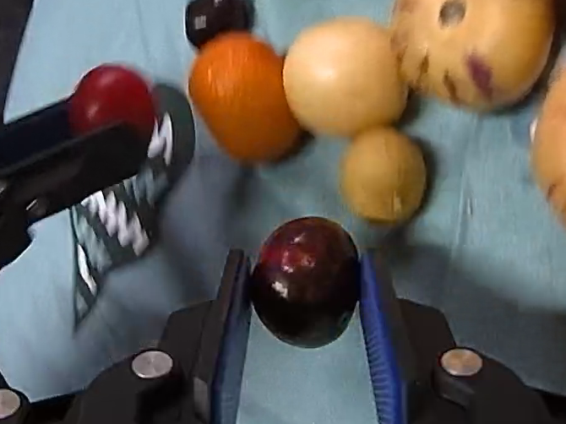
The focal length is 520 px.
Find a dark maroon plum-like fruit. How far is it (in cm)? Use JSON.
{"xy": [303, 282], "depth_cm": 10.9}
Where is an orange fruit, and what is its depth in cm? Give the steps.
Position in the image: (237, 95)
Edges: (225, 33), (257, 161)
Size in pixels = √((257 − 225)² + (161 − 33)²) = 132 px
Physical size ≈ 4.5 cm
Depth = focal length × physical size ÷ size in pixels = 520 × 4.5 ÷ 132 = 17.7 cm
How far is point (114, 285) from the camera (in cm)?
25.3
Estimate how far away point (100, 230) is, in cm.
27.3
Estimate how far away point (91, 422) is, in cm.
6.1
